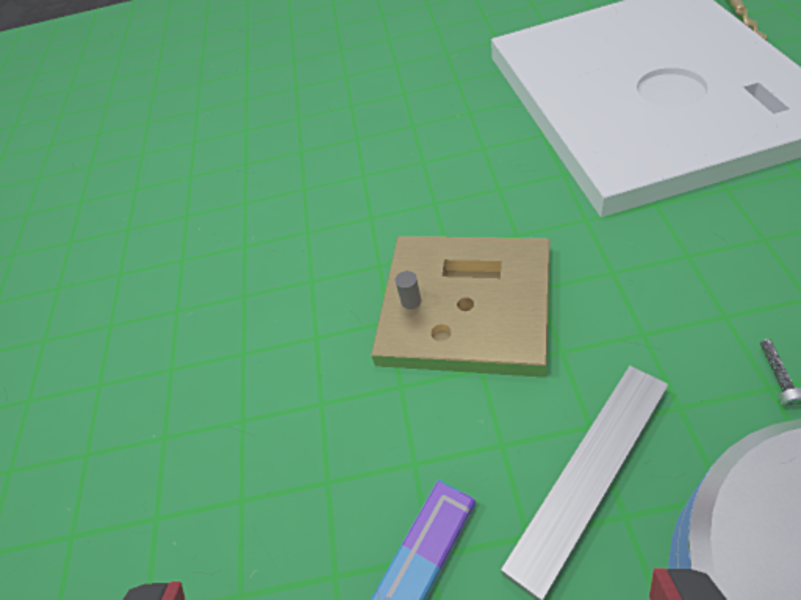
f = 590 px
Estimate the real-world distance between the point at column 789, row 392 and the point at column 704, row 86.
166 mm.
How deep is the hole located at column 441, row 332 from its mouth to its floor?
4 mm.
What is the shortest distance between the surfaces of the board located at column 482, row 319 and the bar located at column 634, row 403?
24 mm.
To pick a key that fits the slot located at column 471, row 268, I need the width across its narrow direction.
9 mm.
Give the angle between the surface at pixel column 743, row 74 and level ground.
0°.
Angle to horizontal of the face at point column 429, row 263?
0°.
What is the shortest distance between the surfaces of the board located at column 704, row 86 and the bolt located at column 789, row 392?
80 mm.
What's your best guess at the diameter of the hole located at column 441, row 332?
8 mm.
